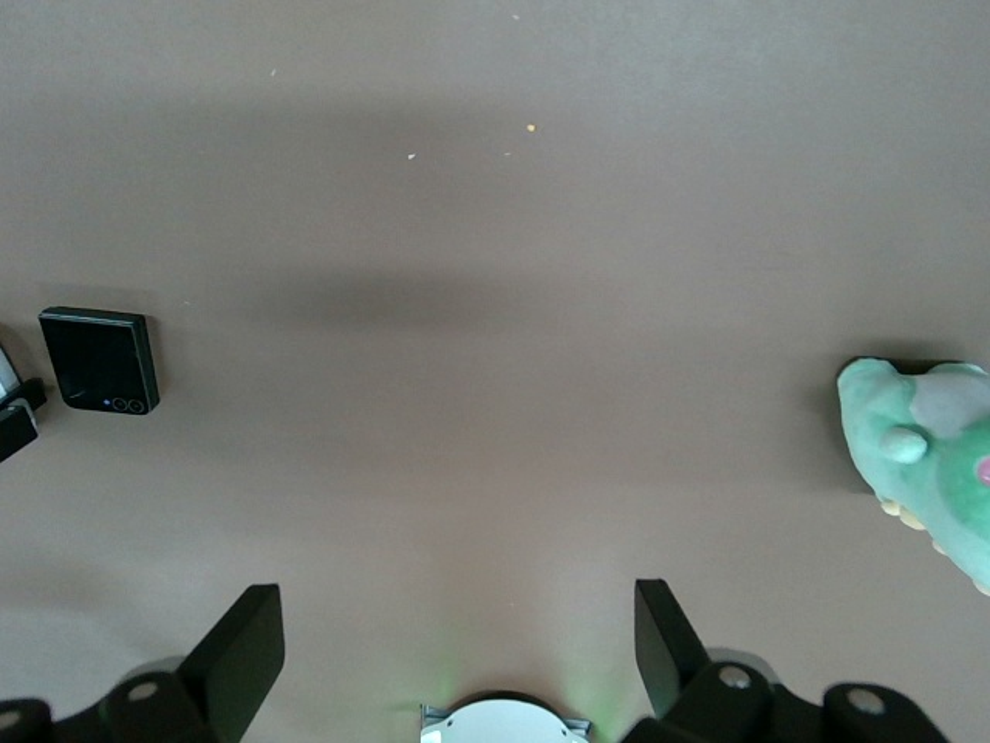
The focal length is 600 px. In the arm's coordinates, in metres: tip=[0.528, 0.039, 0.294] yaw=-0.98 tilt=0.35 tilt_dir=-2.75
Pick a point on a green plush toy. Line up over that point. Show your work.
Green plush toy: at (925, 466)
Going straight down, the gripper lands at: (507, 276)
Gap right in the image ≈ 0.264 m
Gap up in the image ≈ -0.090 m
Image right, in the arm's axes = (cos(yaw), sin(yaw)) = (cos(-0.98), sin(-0.98)) = (0.557, -0.830)
Image up, in the arm's axes = (-sin(yaw), cos(yaw)) = (0.830, 0.557)
Move = gap right × image right + gap up × image up = 0.264 × (0.557, -0.830) + (-0.090) × (0.830, 0.557) = (0.072, -0.269) m
New position = tip + move = (0.528, 0.039) + (0.072, -0.269) = (0.600, -0.230) m
Distance to move = √(0.072² + (-0.269)²) = 0.278 m
Lined up before the move (within 0.02 m)? 0.278 ≥ 0.02, so no
